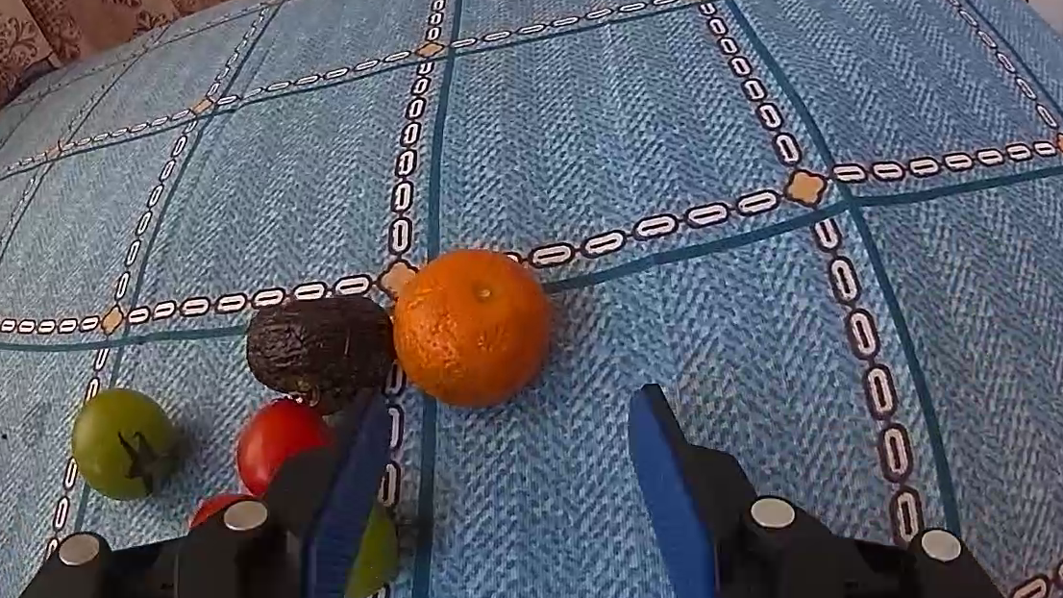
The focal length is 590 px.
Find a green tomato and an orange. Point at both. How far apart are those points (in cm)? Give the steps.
Green tomato: at (121, 432), depth ≈ 13.4 cm
Orange: at (474, 319), depth ≈ 13.2 cm
Gap in the image plane ≈ 10.6 cm
Depth gap = 13.4 - 13.2 = 0.2 cm
Total distance = sqrt(gap in the image plane^2 + depth gap^2) = sqrt(10.6^2 + 0.2^2) = 10.6 cm
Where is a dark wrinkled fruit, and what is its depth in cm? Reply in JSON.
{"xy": [330, 350], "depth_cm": 13.4}
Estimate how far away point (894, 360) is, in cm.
12.3
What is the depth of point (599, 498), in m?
0.127
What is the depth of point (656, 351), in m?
0.145
